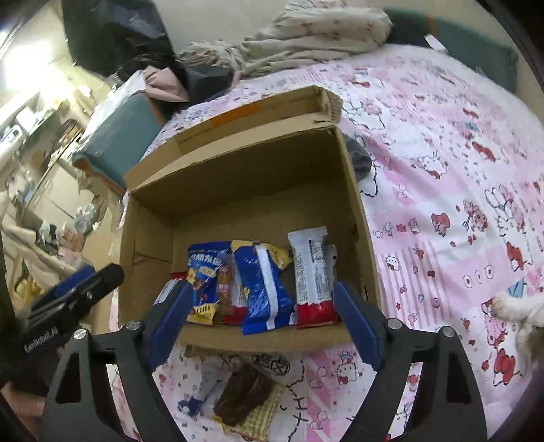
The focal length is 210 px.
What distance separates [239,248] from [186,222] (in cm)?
13.6

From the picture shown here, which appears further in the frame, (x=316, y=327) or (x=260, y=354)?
(x=260, y=354)

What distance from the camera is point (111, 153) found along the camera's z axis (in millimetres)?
471

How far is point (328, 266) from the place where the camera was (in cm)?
21.7

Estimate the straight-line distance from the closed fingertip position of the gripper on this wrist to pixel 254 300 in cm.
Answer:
8.6

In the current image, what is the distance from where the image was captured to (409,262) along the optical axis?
0.665 feet

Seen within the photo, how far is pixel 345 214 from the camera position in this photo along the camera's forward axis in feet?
0.79

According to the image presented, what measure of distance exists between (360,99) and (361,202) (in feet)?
1.29

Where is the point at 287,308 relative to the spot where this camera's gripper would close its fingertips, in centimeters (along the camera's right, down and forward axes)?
(2.4, 5.1, 7.9)

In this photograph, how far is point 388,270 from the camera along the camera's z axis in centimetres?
21.1

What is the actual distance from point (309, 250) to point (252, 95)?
627mm

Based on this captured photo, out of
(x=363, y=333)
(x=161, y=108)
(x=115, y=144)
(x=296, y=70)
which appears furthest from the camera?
(x=161, y=108)

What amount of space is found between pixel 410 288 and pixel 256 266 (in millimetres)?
180

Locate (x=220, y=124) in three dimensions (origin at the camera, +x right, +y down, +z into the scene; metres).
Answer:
(-0.079, -0.189, 0.352)

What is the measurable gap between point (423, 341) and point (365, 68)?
2.421ft

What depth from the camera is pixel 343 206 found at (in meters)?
0.24

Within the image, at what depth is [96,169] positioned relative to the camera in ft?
1.41

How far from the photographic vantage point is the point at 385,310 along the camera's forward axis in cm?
19.0

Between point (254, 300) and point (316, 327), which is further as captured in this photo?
point (254, 300)

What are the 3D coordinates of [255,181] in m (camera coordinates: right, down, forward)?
(-0.010, -0.056, 0.259)

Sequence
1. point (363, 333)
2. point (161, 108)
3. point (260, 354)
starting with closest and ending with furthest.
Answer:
point (363, 333) < point (260, 354) < point (161, 108)

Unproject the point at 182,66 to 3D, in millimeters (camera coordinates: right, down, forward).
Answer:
(-369, -726, 694)

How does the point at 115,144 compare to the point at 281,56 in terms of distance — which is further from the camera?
the point at 281,56

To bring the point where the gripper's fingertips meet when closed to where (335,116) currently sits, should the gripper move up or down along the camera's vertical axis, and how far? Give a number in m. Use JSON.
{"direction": "up", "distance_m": 0.145}

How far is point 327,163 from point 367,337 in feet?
0.63

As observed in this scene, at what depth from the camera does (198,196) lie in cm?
28.2

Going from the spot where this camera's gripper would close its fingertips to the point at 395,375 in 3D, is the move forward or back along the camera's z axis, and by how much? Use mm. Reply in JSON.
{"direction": "back", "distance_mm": 85}
